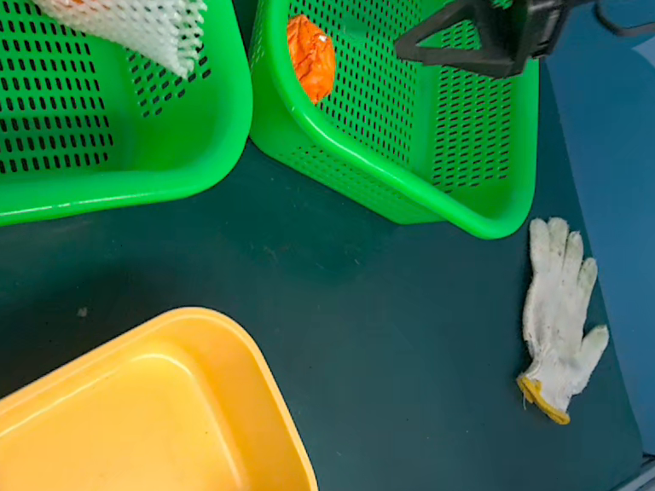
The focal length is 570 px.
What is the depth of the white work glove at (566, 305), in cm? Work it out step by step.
Real size ≈ 20.3 cm
Endpoints: (557, 423), (573, 231)
Apparent size = √((573 − 557)² + (423 − 231)²) = 193 px
Distance = focal length × real size / apparent size = 570 × 20.3 / 193 = 60.0 cm
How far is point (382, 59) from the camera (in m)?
0.53
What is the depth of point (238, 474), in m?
0.38
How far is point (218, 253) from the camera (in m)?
0.40
